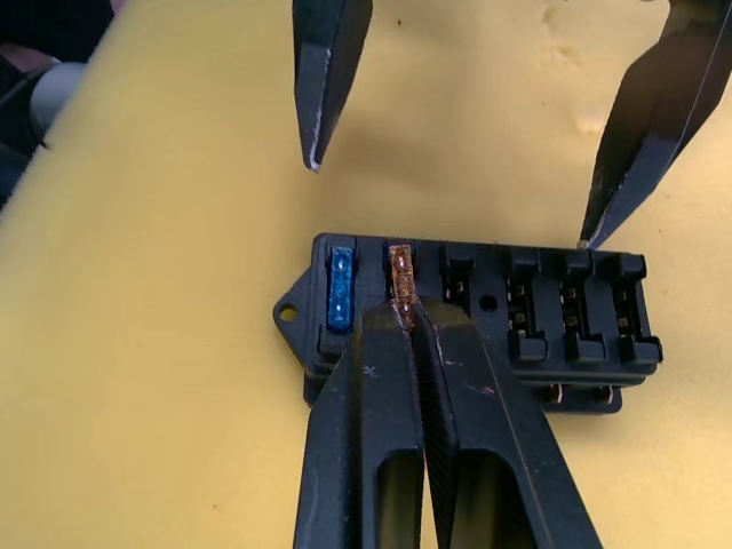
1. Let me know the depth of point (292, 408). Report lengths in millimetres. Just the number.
126
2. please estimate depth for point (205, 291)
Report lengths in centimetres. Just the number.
13.5
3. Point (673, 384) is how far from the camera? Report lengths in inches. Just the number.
5.5
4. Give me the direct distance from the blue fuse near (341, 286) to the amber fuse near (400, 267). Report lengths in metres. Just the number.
0.017
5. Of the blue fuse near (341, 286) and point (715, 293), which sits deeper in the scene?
point (715, 293)
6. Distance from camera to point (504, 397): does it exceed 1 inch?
yes
